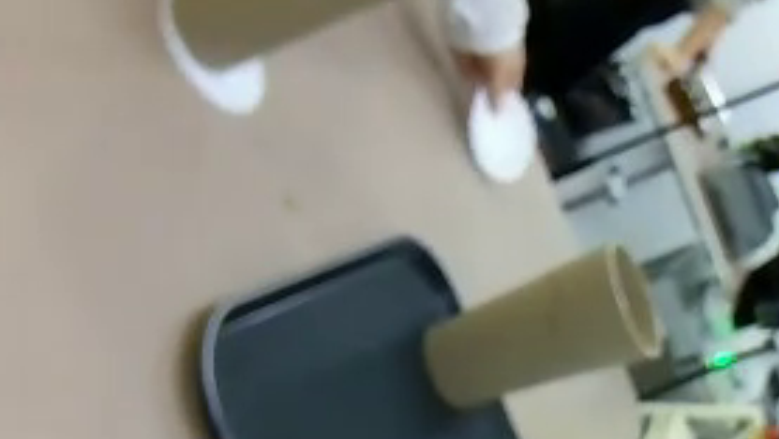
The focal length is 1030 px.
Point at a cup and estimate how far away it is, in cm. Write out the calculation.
Pixel: (583, 316)
Endpoints: (427, 369), (649, 295)
Apparent size = √((649 − 427)² + (369 − 295)²) = 234 px
Physical size ≈ 17.0 cm
Depth = focal length × physical size ÷ apparent size = 1030 × 17.0 ÷ 234 = 74.8 cm
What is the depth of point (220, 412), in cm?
50.2
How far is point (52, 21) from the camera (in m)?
0.48
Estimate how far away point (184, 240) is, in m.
0.54
